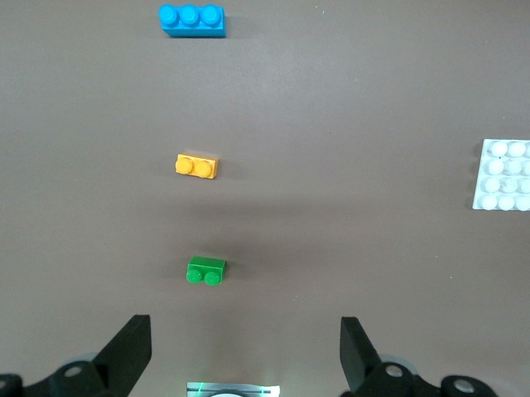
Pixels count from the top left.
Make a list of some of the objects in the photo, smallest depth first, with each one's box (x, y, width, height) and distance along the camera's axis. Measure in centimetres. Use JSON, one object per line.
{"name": "blue toy brick", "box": [159, 4, 67, 33], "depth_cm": 47.4}
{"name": "yellow toy brick", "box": [176, 153, 43, 26], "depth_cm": 53.0}
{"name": "green toy brick", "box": [186, 256, 40, 29], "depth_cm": 57.6}

